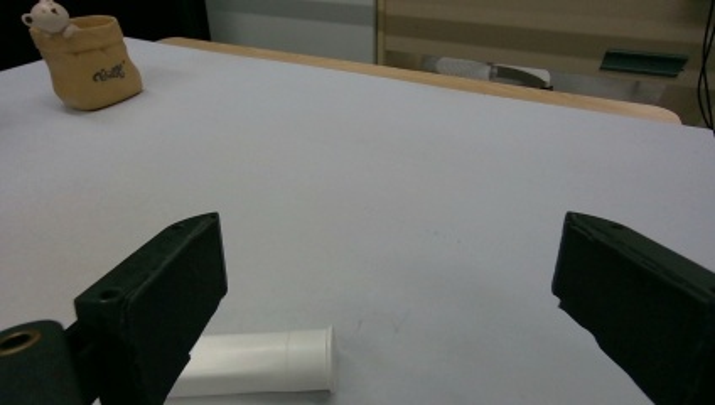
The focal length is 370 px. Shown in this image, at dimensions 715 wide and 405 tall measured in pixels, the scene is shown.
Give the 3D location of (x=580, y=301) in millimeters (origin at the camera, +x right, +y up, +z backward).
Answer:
(51, -22, -82)

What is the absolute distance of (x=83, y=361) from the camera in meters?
0.056

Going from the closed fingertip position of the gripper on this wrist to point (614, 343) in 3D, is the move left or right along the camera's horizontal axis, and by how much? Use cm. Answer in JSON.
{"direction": "right", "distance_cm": 4.4}

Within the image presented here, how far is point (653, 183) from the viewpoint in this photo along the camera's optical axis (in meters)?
0.267

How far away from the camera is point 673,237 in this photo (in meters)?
0.223

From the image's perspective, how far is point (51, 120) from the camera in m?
0.371

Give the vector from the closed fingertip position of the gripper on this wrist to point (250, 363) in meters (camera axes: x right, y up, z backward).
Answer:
(-0.051, -0.058, -0.033)

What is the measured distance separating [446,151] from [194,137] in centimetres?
22.6

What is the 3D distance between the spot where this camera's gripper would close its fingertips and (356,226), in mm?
125

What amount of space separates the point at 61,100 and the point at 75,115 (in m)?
0.059

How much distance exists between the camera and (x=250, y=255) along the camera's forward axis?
21.9 centimetres

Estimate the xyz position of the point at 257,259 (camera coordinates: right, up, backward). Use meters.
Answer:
(-0.059, -0.034, -0.217)

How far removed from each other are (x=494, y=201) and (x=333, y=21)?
56.41 inches

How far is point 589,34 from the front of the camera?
1155 mm

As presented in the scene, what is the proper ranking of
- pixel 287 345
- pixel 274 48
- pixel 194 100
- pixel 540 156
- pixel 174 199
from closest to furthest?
pixel 287 345 < pixel 174 199 < pixel 540 156 < pixel 194 100 < pixel 274 48

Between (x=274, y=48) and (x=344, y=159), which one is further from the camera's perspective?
(x=274, y=48)

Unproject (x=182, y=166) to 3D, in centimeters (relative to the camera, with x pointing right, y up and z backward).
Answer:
(-14.2, 2.9, -29.9)

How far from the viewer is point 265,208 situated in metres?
0.254

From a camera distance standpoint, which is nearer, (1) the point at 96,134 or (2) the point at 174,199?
(2) the point at 174,199

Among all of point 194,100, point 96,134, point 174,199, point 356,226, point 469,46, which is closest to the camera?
point 356,226

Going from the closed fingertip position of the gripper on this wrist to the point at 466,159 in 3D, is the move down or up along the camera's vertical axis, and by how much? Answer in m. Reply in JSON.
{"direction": "up", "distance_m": 0.041}

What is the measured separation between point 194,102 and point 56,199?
178 mm

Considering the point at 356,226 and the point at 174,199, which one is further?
the point at 174,199

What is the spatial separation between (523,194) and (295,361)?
195 mm

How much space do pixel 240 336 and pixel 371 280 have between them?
7.7 cm

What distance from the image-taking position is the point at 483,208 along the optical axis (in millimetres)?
249

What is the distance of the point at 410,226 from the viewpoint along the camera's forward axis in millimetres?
236
